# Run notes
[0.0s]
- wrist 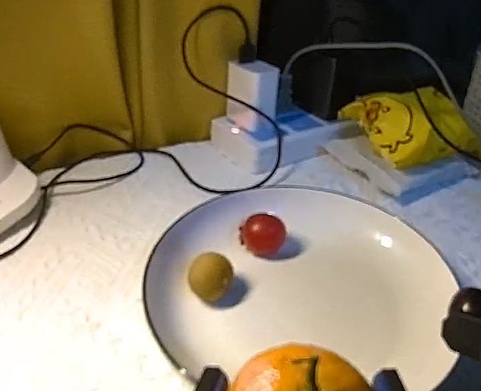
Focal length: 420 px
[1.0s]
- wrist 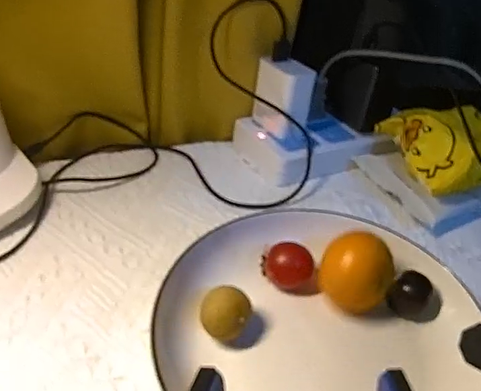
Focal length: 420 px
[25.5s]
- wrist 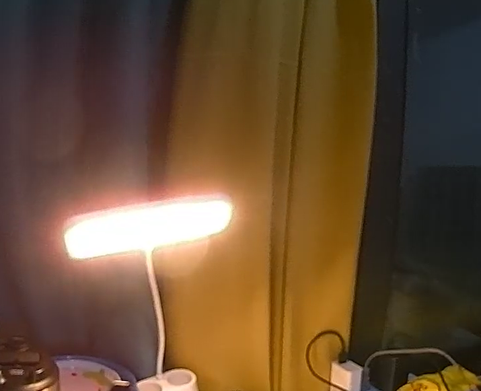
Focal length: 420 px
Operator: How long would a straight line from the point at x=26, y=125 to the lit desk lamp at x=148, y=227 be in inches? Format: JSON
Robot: {"answer_in": 10.5}
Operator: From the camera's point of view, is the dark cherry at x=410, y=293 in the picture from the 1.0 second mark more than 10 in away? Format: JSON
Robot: {"answer": false}
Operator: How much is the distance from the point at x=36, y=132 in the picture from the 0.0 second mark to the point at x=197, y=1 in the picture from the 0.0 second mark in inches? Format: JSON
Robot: {"answer_in": 6.9}
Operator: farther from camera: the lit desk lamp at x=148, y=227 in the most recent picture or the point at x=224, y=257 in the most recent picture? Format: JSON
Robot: {"answer": "point at x=224, y=257 in the most recent picture"}
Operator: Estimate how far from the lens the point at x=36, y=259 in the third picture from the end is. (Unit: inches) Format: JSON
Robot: {"answer_in": 10.2}
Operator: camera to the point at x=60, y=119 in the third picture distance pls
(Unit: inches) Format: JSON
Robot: {"answer_in": 19.6}
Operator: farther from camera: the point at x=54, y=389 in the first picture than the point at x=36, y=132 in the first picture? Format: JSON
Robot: {"answer": false}
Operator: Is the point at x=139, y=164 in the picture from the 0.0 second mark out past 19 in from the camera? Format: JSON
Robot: {"answer": false}
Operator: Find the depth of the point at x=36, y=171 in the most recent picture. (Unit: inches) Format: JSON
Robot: {"answer_in": 19.5}
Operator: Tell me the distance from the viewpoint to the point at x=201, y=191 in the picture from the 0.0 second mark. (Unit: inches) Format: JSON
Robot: {"answer_in": 13.1}
